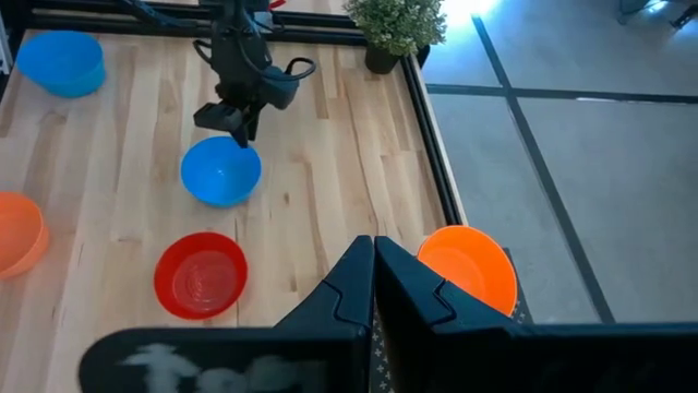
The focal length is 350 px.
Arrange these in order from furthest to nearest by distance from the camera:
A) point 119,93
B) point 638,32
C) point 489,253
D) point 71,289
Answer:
point 638,32
point 119,93
point 71,289
point 489,253

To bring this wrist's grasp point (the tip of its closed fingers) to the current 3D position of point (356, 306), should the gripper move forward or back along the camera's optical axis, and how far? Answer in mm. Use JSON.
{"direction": "back", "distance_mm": 46}

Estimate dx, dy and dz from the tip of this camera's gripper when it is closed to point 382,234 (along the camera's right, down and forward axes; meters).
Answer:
(0.048, 0.045, 0.488)

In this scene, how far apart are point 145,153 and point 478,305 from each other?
2.062 ft

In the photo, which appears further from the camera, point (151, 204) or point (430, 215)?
point (430, 215)

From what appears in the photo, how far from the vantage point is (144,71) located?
2.119 feet

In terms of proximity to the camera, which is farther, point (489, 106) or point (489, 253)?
point (489, 106)

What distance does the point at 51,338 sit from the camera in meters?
0.441

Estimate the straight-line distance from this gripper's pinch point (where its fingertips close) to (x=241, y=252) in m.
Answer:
0.418

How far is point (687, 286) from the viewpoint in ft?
5.576

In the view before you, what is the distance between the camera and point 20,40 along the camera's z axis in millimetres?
618

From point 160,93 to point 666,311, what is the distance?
7.160 feet

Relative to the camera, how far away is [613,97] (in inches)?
88.43

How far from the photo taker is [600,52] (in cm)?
243.9

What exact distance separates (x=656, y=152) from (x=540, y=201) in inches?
38.49

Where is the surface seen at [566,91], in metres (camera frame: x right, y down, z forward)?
(1.363, -0.652, 2.183)

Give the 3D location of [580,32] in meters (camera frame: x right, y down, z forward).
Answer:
(1.677, -1.176, 2.517)

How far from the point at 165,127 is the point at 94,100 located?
129 mm

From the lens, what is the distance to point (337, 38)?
770mm

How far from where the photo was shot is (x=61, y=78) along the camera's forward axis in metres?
0.591

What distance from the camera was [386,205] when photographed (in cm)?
62.3

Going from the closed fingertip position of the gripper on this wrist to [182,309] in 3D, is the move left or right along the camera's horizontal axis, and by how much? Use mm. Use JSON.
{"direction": "left", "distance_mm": 230}

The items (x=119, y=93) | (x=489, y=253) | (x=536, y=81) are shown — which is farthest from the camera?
(x=536, y=81)

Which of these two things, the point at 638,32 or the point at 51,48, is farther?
the point at 638,32

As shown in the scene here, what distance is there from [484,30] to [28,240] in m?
2.550

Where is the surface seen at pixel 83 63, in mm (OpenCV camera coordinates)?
(-452, -227, 601)

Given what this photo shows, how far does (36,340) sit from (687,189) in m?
2.800
